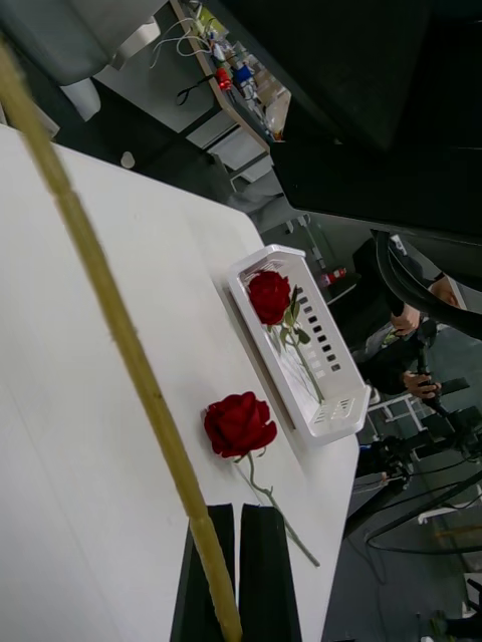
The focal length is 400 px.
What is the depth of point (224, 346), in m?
0.644
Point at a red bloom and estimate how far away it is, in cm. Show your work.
Pixel: (233, 424)
Endpoints: (209, 437), (268, 412)
Size in pixels = sqrt((268 - 209)^2 + (437 - 412)^2) = 64 px
True size ≈ 8.4 cm
Distance = focal length * true size / size in pixels = 400 * 8.4 / 64 = 52.5 cm
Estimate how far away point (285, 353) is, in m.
0.856
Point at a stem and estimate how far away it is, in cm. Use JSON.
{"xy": [251, 479], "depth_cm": 53.3}
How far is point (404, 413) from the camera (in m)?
4.560
